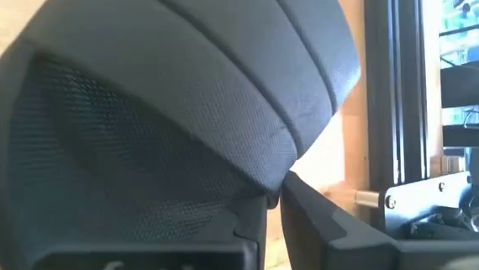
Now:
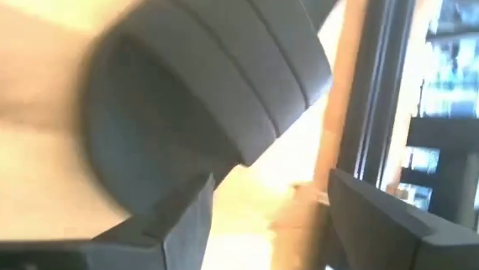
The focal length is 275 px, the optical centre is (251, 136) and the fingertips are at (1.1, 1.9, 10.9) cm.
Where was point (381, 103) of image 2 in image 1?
[406, 66]
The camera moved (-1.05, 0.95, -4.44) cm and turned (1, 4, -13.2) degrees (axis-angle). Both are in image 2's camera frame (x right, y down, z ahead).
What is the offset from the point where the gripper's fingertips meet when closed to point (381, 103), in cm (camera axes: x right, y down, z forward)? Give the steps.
In image 1: (406, 66)
Lens distortion: small
Without the rotation = (406, 66) rotated by (-1, -4, 13.2) degrees = (392, 107)
Shift in x = 392 − 381 = 11 px
Pixels from centre = 392 − 251 = 141 px
Depth = (focal length × move right − pixels from centre × move ahead) ÷ shift = (275 × (-1.05) − 141 × (-4.44)) ÷ 11 = (-288.75 − (-626.04)) ÷ 11 = 337.29 ÷ 11 = 30.7 cm
Right of the camera ≈ 14.7 cm
Down from the camera ≈ -3.7 cm
From the fingertips = (right, down, depth) − fingertips = (14.7, -3.7, 30.7) − (1.1, 1.9, 10.9) = (13.6, -5.6, 19.8) cm
Between the fingers? no
